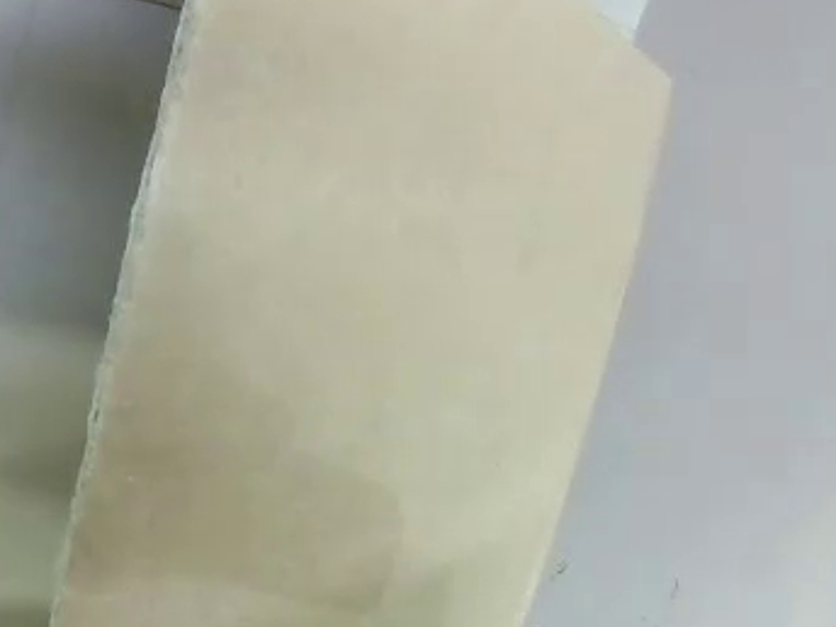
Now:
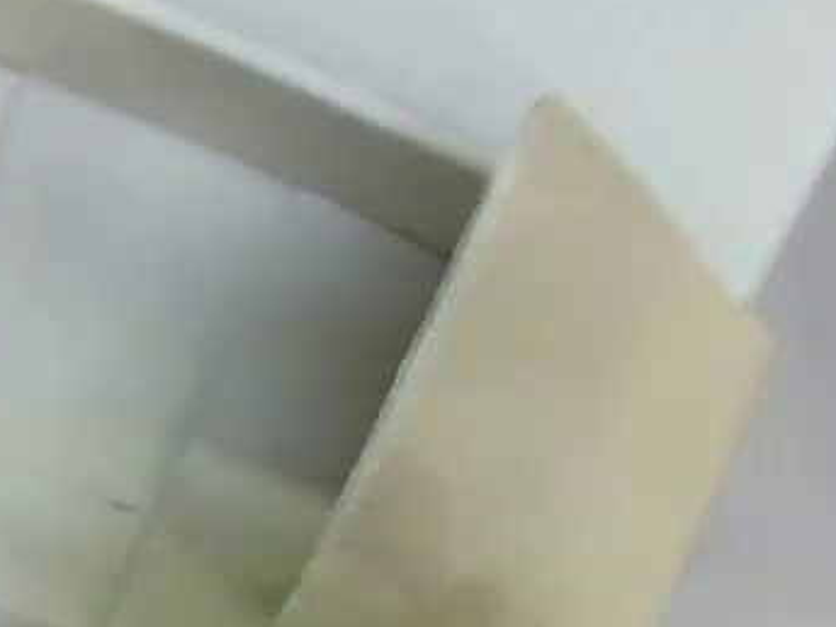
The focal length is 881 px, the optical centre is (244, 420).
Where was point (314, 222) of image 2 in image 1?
[73, 12]
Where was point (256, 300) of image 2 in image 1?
[19, 124]
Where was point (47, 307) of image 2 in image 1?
out of view
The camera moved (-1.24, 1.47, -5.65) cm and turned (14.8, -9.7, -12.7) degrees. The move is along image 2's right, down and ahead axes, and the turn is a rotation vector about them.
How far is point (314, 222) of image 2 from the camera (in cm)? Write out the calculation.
Match in image 1: (73, 12)
Lens distortion: too large to triangulate
Depth ≈ 29.5 cm
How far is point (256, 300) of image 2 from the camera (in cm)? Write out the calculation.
Match in image 1: (19, 124)
Lens distortion: too large to triangulate
Depth ≈ 29.5 cm
